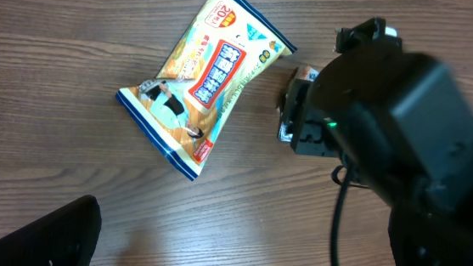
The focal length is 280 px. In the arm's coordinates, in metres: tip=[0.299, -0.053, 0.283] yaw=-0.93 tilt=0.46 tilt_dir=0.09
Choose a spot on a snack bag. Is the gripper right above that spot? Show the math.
Snack bag: pixel (179, 104)
Spot straight below the gripper: (187, 129)
Error right in the image ≈ -0.009 m
Error up in the image ≈ 0.028 m
Image right, in the arm's axes = (cos(yaw), sin(yaw)) = (cos(-0.93), sin(-0.93)) = (0.598, -0.802)
Image up, in the arm's axes = (-sin(yaw), cos(yaw)) = (0.802, 0.598)
Move = error right × image right + error up × image up = -0.009 × (0.598, -0.802) + 0.028 × (0.802, 0.598) = (0.017, 0.024) m
Goal = tip + move = (0.299, -0.053) + (0.017, 0.024) = (0.316, -0.029) m
Length of the move = √(0.017² + 0.024²) = 0.029 m
Lined up (within 0.02 m)? 0.029 ≥ 0.02, so no
